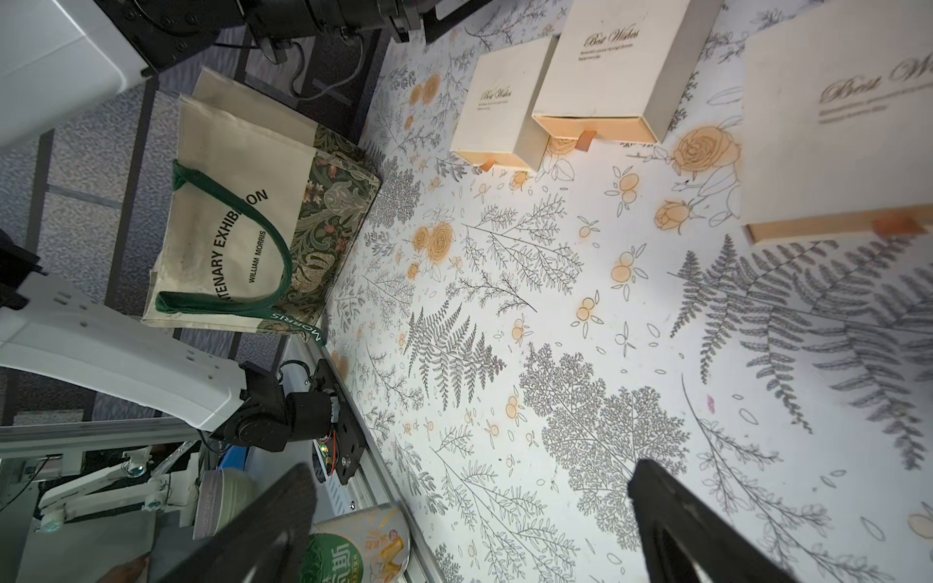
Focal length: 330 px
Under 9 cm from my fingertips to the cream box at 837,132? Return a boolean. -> False
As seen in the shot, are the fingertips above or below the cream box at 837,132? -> Below
